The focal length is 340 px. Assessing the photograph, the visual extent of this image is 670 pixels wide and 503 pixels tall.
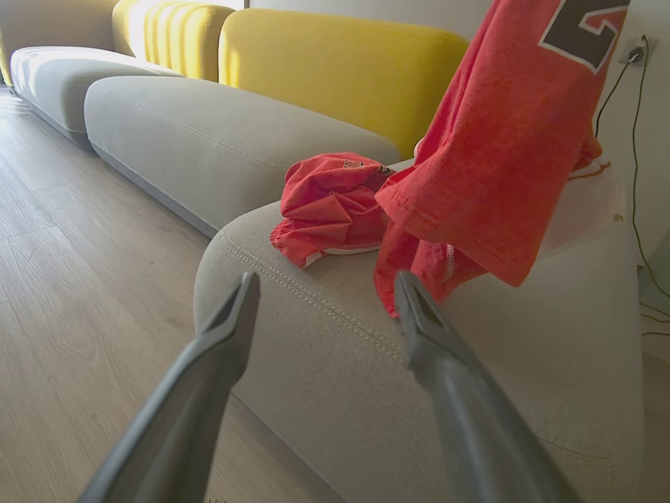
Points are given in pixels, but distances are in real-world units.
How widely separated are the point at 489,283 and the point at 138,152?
1.147m

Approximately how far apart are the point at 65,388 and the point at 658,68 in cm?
179.8

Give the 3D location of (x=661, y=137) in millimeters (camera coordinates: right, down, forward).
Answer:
(1087, -380, 1078)

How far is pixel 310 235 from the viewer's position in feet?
1.305

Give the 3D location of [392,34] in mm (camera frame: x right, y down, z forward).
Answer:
(188, -714, 1093)

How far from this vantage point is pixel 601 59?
19.3cm

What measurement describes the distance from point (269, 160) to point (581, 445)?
27.90 inches

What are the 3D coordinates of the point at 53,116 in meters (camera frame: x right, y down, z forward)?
(-1.343, -0.644, 1.563)

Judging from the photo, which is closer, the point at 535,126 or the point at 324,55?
the point at 535,126

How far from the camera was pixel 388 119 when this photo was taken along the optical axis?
113.9 centimetres

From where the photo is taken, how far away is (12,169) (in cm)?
132.3

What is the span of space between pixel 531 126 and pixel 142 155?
1.182m

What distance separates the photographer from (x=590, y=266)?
1.613 ft

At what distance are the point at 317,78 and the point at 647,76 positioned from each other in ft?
3.691

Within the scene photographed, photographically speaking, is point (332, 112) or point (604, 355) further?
point (332, 112)

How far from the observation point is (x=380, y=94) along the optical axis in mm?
1142

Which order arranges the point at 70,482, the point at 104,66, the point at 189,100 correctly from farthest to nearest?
the point at 104,66
the point at 189,100
the point at 70,482

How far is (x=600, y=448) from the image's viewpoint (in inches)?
11.78

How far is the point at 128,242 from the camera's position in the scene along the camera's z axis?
101.2cm

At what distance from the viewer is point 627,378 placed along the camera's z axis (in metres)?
0.342

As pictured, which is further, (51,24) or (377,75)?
(51,24)

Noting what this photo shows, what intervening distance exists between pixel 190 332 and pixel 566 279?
28.06 inches

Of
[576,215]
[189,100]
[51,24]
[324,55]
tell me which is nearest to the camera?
[576,215]
